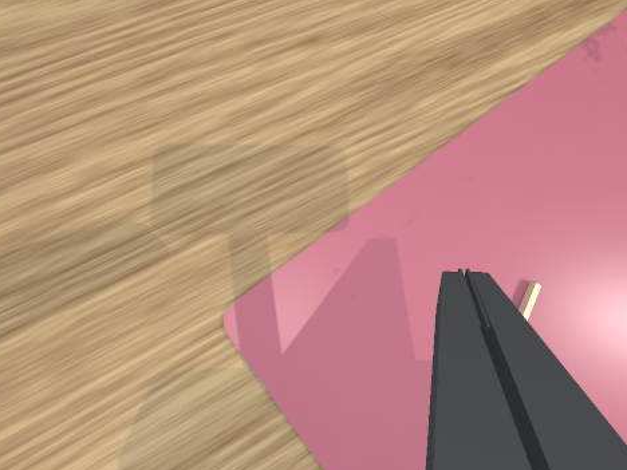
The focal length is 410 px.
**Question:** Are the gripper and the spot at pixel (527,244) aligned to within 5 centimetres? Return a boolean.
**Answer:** False

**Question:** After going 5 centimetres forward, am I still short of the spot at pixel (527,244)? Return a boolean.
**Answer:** True

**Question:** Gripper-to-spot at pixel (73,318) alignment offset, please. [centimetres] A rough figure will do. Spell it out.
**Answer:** Left: fourteen centimetres and down: five centimetres

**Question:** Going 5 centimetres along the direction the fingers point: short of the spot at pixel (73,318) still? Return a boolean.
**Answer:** False

